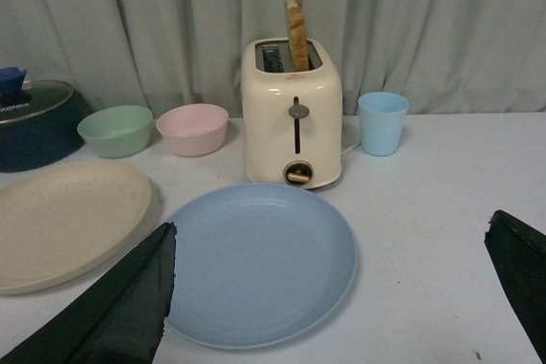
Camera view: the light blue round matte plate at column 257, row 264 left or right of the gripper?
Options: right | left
left

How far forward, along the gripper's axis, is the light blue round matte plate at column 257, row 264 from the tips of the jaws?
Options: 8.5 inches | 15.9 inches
8.5 inches

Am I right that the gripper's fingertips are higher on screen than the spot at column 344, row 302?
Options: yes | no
yes

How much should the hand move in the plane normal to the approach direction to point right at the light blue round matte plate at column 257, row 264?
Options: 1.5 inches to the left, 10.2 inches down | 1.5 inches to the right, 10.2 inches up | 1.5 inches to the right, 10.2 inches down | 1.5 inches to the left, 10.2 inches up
1.5 inches to the left, 10.2 inches down

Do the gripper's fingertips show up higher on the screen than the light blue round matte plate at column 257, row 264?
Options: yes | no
yes

